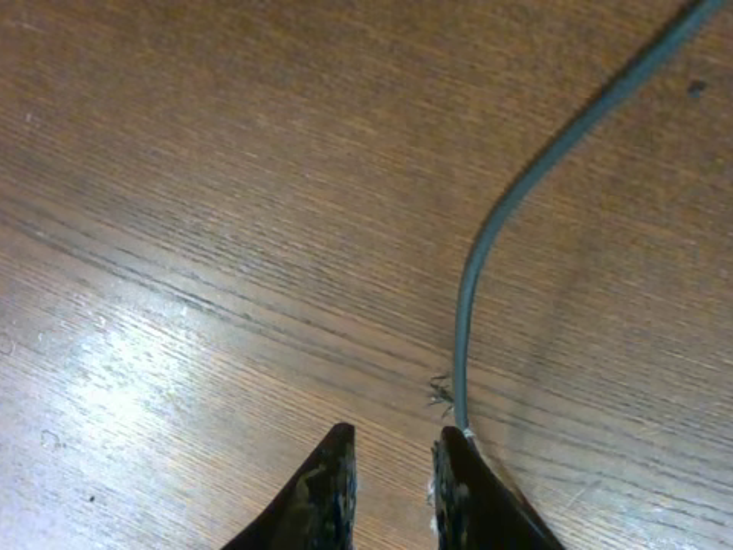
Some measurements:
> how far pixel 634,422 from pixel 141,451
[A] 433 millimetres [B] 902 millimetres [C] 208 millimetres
C
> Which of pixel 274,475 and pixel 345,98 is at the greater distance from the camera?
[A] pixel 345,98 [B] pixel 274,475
B
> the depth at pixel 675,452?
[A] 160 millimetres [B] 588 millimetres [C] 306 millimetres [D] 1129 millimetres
A
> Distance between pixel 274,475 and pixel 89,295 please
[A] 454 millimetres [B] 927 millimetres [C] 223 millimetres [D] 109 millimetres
D
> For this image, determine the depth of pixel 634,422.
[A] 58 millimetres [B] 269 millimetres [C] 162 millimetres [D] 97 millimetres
C
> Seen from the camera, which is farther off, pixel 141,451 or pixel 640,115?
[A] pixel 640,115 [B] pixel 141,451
B
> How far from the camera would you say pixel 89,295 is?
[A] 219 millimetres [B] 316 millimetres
A
